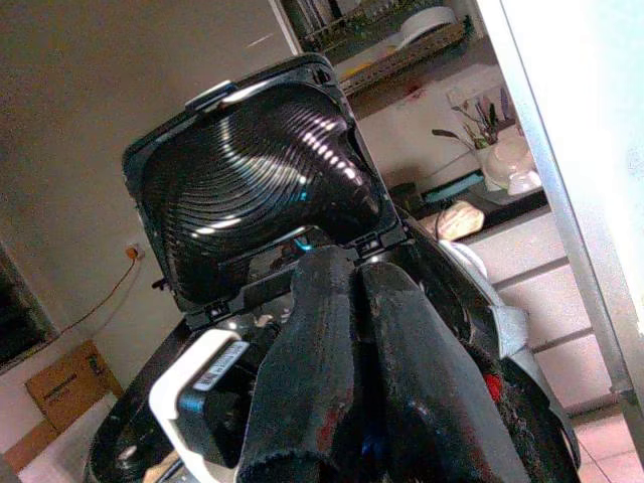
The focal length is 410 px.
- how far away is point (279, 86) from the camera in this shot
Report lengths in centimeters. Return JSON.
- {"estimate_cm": 79.7}
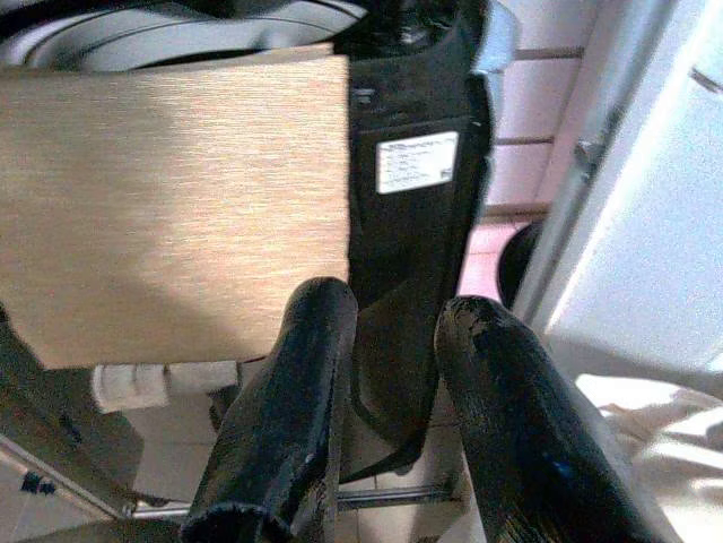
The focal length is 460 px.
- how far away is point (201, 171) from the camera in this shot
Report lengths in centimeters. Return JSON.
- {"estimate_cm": 34.2}
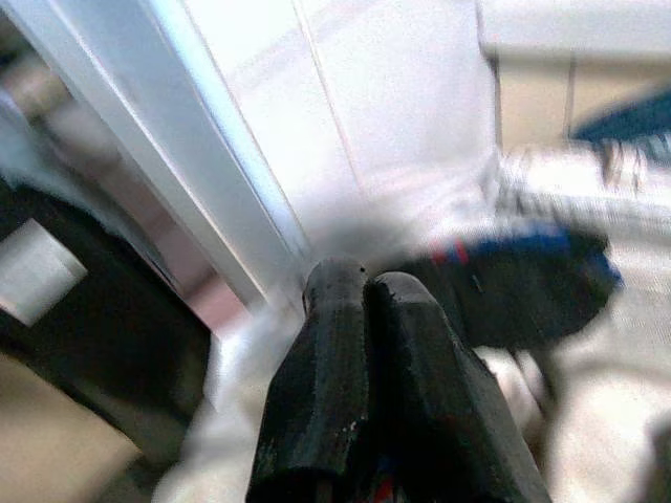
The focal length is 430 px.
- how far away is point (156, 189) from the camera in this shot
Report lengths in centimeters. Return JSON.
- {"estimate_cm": 34.9}
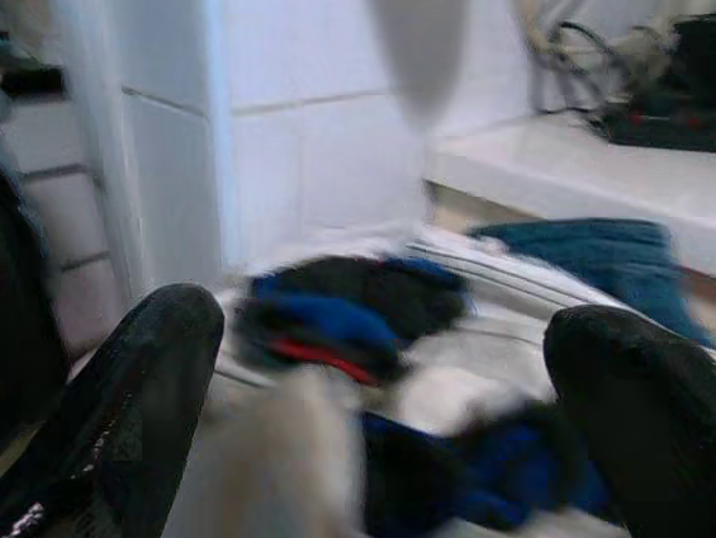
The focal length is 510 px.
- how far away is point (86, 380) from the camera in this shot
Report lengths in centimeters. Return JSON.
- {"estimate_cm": 6.6}
